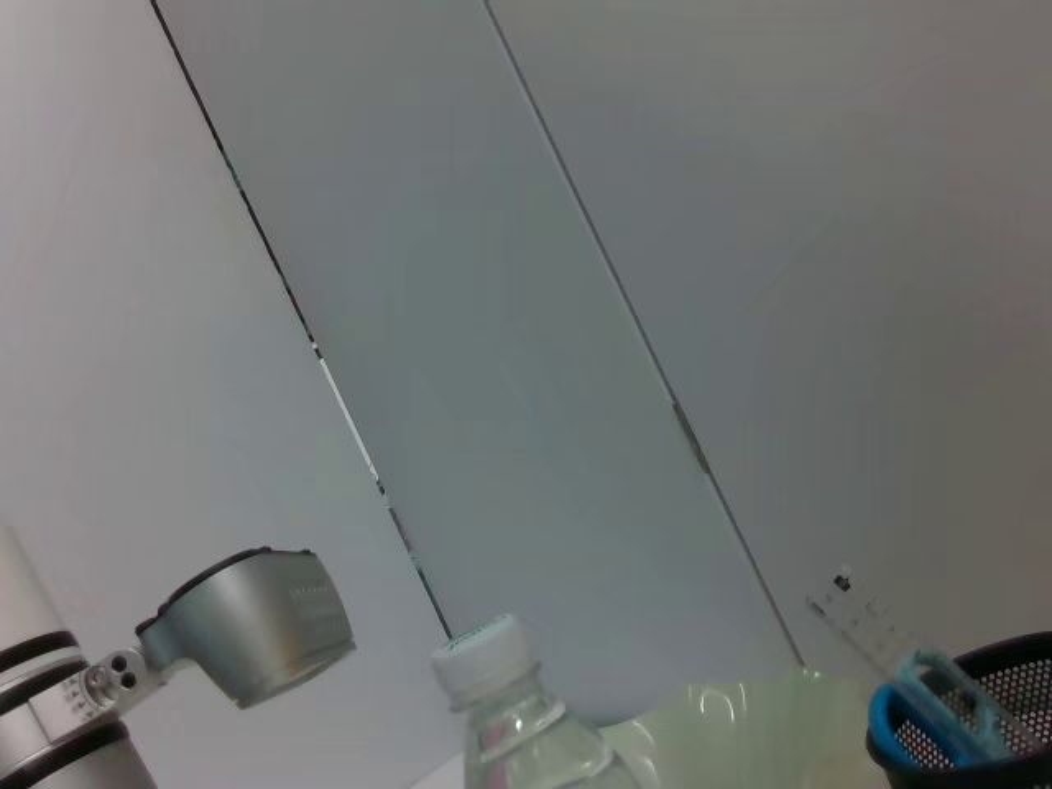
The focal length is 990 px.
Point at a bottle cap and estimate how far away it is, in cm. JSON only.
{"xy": [490, 656], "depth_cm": 31.9}
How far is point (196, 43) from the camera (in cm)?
90.0
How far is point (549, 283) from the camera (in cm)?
65.9
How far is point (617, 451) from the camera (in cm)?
66.6
